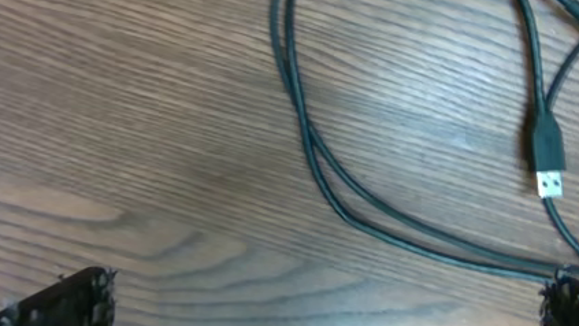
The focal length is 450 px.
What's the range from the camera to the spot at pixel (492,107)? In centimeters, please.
Depth: 21.8 centimeters.

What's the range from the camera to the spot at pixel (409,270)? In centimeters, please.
Depth: 23.2 centimeters.

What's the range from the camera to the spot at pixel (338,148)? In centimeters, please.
Depth: 23.1 centimeters.

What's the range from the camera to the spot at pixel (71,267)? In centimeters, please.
Depth: 25.7 centimeters.

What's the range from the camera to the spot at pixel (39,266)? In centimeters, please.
Depth: 26.0 centimeters.

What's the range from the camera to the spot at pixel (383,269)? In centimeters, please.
Depth: 23.4 centimeters.

